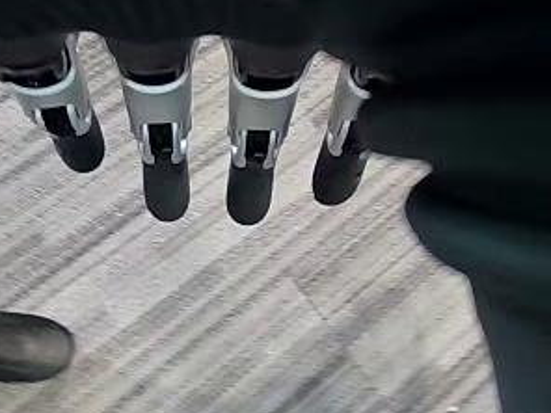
Q: In this picture, how far from the camera is point 151,173? No need to be exact.
A: roughly 19 cm
Q: In this picture, how far from the camera is point 293,227? No need to be exact.
A: roughly 62 cm
Q: In this picture, how far from the camera is point 293,21? No need to be exact.
A: roughly 8 cm
Q: In this picture, how far from the camera is point 367,53? No need to be exact.
A: roughly 7 cm
Q: In this picture, how far from the camera is point 419,386? No need to be exact.
A: roughly 62 cm
Q: In this picture, how far from the camera is point 66,406? No need to be exact.
A: roughly 50 cm
Q: how far is it point 151,173 to point 293,21
No need to be exact.
A: roughly 11 cm
Q: Checking: how far is point 447,391 from my camera right now? No need to be exact.
A: roughly 63 cm
